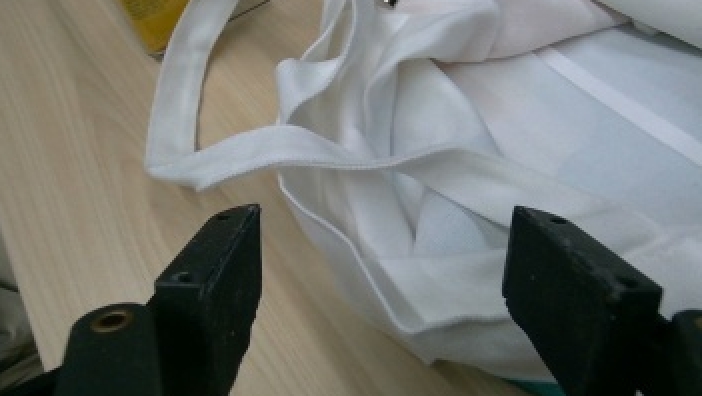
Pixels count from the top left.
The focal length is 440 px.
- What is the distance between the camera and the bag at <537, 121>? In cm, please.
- Its depth is about 21.6 cm.
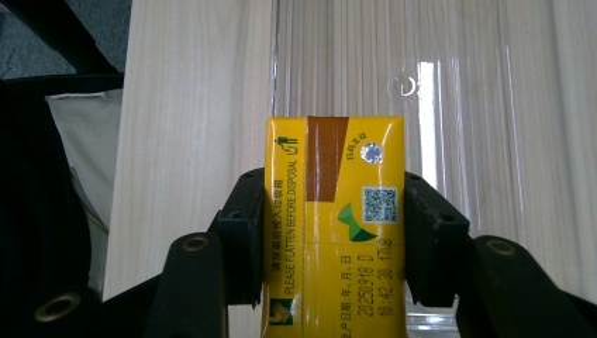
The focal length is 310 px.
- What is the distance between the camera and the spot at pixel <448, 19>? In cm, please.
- Its depth is about 21.8 cm.
